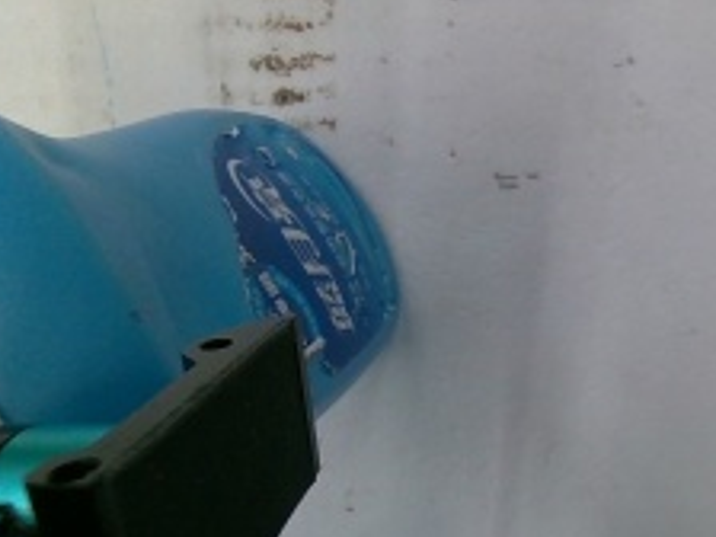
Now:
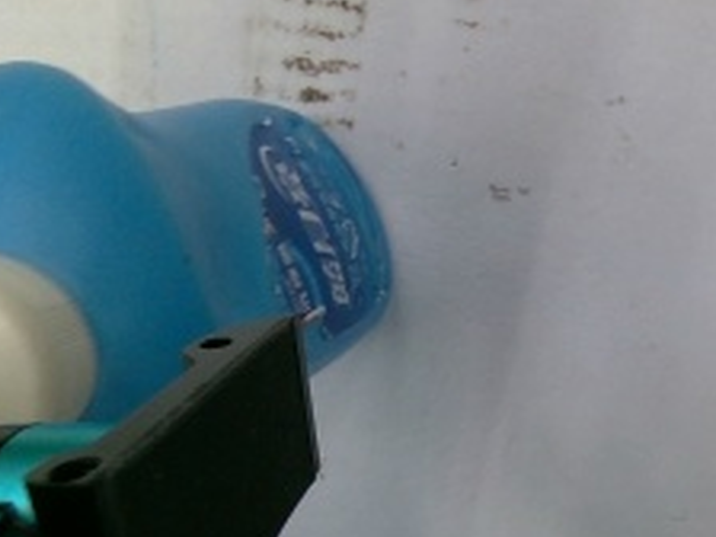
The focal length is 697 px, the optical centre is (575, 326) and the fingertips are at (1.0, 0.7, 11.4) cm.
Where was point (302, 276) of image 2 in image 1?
[292, 306]
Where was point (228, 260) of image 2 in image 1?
[193, 302]
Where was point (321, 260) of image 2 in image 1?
[314, 283]
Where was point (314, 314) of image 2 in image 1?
[313, 349]
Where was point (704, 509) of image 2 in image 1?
out of view
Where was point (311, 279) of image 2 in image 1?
[304, 308]
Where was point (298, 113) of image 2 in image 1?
[274, 118]
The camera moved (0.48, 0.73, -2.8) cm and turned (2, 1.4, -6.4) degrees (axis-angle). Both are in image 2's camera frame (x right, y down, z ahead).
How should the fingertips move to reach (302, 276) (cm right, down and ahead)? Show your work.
Match in image 1: (292, 306)
Lens distortion: small
With the camera's turn undone = (292, 306) rotated by (-2, -1.4, 6.4) degrees = (275, 298)
Shift in x = 275 − 302 = -27 px
Pixels from centre = 275 − 575 = -300 px
Depth = (focal length × move right − pixels from centre × move ahead) / shift = (697 × 0.48 − (-300) × (-2.8)) / (-27) = (334.56 − 840) / (-27) = -505.44 / (-27) = 18.7 cm
Right of the camera = (x − centre x) × depth / focal length = (302 − 575) × 18.7 / 697 = -7.3 cm
Down from the camera = (y − centre y) × depth / focal length = (276 − 326) × 18.7 / 697 = -1.3 cm
Offset = (right, down, depth) − fingertips = (-7.3, -1.3, 18.7) − (1.0, 0.7, 11.4) = (-8.3, -2.0, 7.3) cm
Between the fingers? no
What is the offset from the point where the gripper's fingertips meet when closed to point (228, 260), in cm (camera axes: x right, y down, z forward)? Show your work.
Match in image 1: (193, 302)
Lens distortion: small
With the camera's turn undone = (193, 302) rotated by (-2, -1.4, 6.4) degrees = (175, 282)
Shift in x = 175 − 228 = -53 px
Pixels from centre = 175 − 575 = -400 px
Depth = (focal length × move right − pixels from centre × move ahead) / shift = (697 × 0.48 − (-400) × (-2.8)) / (-53) = (334.56 − 1120) / (-53) = -785.44 / (-53) = 14.8 cm
Right of the camera = (x − centre x) × depth / focal length = (228 − 575) × 14.8 / 697 = -7.4 cm
Down from the camera = (y − centre y) × depth / focal length = (260 − 326) × 14.8 / 697 = -1.4 cm
Offset = (right, down, depth) − fingertips = (-7.4, -1.4, 14.8) − (1.0, 0.7, 11.4) = (-8.4, -2.1, 3.4) cm
Between the fingers? no
